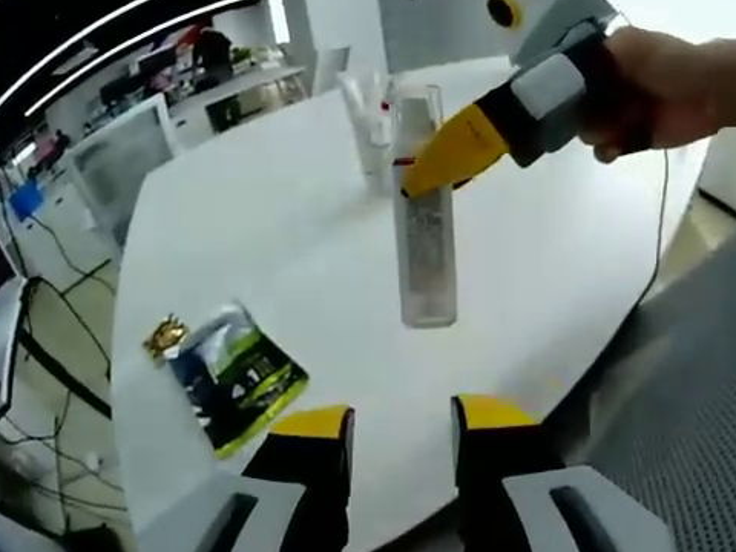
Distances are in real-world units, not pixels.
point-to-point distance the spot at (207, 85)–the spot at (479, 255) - 4123 mm.
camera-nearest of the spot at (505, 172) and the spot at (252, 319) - The spot at (252, 319).
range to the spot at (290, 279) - 373 mm.
